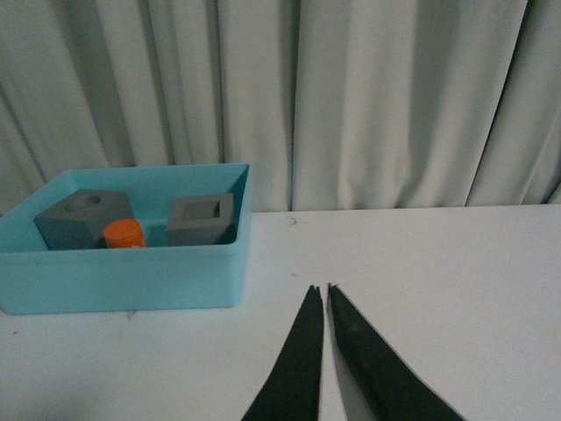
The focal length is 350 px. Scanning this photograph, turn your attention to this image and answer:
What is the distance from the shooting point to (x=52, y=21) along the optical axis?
0.467 metres

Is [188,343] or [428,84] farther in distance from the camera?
[428,84]

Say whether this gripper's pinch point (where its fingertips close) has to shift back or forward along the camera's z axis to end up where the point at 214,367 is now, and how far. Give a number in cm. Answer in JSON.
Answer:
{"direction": "forward", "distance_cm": 26.7}

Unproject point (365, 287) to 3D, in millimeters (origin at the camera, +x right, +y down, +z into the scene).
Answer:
(113, 97, 468)

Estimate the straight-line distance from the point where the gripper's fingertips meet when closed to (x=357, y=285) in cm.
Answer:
39.0

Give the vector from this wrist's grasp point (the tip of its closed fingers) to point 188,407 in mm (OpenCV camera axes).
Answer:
(-96, 162, 231)

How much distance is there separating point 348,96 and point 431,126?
14.6 centimetres

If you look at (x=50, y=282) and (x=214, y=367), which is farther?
(x=50, y=282)

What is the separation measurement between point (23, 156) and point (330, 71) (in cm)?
51.6

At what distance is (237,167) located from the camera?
57.3 centimetres

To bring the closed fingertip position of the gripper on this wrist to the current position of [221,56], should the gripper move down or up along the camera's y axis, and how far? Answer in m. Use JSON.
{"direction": "up", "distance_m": 0.244}

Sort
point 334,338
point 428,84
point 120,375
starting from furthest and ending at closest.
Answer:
1. point 428,84
2. point 120,375
3. point 334,338

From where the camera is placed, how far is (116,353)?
0.386m

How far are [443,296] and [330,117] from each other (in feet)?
0.984

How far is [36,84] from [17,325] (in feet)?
1.101

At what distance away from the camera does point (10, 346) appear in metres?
0.398

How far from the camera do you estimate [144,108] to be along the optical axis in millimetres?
531

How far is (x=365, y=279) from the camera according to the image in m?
0.481

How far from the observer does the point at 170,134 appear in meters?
0.566

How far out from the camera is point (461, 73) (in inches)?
19.40

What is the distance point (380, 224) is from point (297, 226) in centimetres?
14.1

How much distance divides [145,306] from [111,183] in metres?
0.253

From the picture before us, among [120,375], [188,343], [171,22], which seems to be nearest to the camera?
[120,375]

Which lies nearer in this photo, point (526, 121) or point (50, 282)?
point (50, 282)

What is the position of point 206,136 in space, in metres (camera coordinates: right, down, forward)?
(-0.119, -0.125, 0.556)

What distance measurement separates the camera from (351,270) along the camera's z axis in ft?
1.626

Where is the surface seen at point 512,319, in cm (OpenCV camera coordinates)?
(27.7, 12.6, 41.4)
